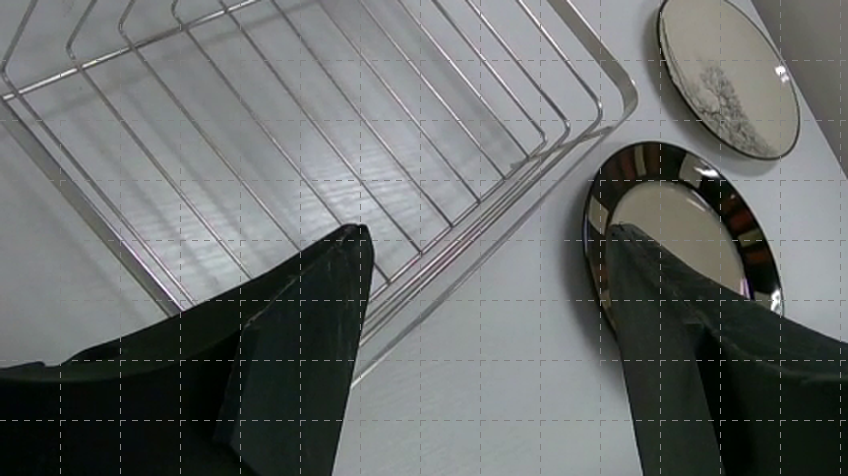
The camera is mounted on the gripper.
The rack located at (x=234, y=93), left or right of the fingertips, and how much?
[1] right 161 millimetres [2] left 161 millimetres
2
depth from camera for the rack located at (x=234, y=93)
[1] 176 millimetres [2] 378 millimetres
2
